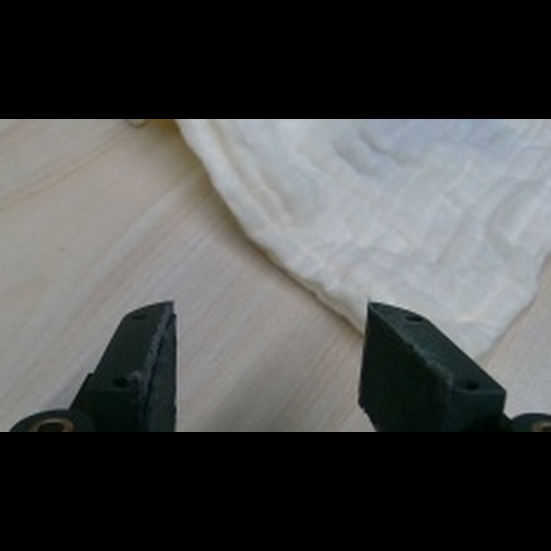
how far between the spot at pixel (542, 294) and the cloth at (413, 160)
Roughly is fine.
Around 2in
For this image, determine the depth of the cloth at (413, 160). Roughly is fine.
Around 7in
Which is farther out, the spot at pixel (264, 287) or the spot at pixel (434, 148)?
The spot at pixel (434, 148)
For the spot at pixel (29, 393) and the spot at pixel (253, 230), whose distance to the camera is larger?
The spot at pixel (253, 230)
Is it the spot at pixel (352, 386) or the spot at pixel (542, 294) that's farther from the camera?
The spot at pixel (542, 294)
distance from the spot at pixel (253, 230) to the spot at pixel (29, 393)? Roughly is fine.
Around 3in
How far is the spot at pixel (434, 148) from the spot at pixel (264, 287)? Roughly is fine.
Around 3in
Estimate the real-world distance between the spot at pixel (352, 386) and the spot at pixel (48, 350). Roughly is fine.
Around 3in
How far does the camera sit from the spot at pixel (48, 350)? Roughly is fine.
Around 5in
